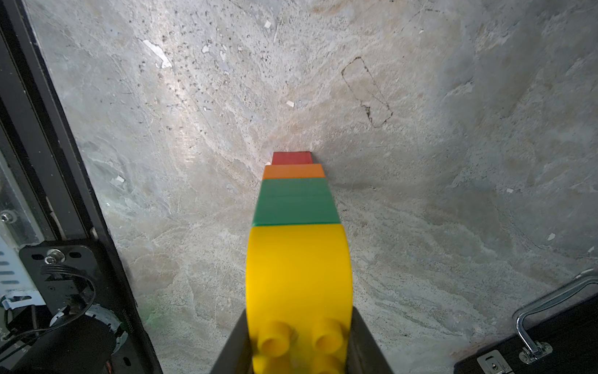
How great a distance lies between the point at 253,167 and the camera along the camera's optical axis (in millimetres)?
220

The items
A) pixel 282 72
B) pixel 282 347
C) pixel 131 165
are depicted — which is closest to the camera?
pixel 282 347

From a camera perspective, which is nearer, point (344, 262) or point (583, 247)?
point (344, 262)

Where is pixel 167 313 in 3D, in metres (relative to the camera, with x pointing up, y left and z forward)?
(-0.135, 0.151, 0.282)

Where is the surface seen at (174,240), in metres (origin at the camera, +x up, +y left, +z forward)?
(-0.050, 0.125, 0.246)

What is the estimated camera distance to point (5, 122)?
191 millimetres

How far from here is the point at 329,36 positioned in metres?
0.184

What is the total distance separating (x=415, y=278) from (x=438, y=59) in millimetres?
210

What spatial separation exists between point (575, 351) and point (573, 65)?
11.34 inches

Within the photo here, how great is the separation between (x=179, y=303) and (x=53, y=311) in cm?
11.3

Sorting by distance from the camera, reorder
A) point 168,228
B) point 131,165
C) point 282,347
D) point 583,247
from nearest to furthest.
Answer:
point 282,347 → point 131,165 → point 168,228 → point 583,247

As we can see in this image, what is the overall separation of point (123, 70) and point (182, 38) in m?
0.052

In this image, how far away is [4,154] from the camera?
19.9cm

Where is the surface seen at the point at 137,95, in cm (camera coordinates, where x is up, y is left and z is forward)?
(6.8, 12.9, 19.2)

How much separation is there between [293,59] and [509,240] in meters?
0.283

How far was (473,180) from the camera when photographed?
0.237m

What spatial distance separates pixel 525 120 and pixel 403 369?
32.3cm

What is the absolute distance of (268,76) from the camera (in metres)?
0.192

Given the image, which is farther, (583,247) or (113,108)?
(583,247)

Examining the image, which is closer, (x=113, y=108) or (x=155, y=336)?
(x=113, y=108)

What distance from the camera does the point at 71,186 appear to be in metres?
0.217

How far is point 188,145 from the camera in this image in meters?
0.210

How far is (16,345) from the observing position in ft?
0.677
